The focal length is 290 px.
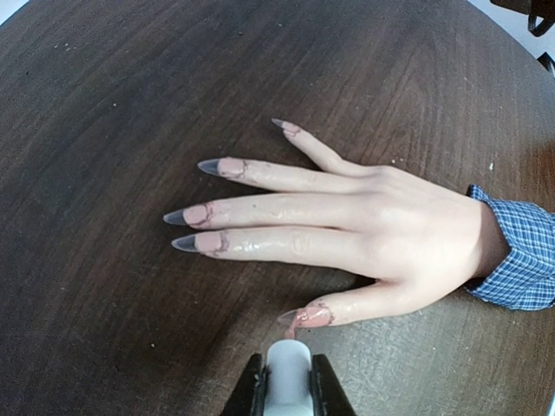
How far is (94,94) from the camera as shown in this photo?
164 millimetres

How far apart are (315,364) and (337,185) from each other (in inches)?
3.77

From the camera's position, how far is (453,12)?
301 mm

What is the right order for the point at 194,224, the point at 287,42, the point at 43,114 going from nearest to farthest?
1. the point at 194,224
2. the point at 43,114
3. the point at 287,42

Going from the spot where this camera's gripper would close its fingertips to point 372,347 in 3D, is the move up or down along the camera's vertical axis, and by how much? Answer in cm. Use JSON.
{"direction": "down", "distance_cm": 2.3}

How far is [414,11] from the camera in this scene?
0.272m

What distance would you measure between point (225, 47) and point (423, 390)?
0.918 ft

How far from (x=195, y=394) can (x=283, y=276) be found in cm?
8.1

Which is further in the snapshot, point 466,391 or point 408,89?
point 408,89

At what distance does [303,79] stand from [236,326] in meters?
0.172

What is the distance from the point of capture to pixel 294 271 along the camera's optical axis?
0.158 m

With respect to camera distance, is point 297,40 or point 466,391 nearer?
point 466,391

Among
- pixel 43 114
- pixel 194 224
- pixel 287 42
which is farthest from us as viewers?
pixel 287 42

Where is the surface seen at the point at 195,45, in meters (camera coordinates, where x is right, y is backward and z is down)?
(-0.069, -0.191, -0.131)

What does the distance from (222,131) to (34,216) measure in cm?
13.3

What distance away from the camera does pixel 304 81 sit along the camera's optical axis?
198 mm

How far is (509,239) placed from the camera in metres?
0.130

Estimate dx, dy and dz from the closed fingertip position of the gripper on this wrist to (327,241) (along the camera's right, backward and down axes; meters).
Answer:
(0.019, -0.043, -0.041)

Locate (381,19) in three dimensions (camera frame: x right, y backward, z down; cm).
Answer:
(10.2, -24.7, -20.7)

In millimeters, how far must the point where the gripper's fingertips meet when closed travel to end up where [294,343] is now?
9

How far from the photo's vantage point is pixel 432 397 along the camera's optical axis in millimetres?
150

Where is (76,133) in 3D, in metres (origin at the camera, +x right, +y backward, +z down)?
(-0.138, -0.154, -0.055)

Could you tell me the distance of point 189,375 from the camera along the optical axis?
0.131 meters

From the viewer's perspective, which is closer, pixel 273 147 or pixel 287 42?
pixel 273 147

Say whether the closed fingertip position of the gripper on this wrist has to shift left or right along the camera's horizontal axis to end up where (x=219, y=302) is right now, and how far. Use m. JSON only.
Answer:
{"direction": "left", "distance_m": 0.035}

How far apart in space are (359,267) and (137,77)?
191 millimetres

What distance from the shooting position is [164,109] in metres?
0.170
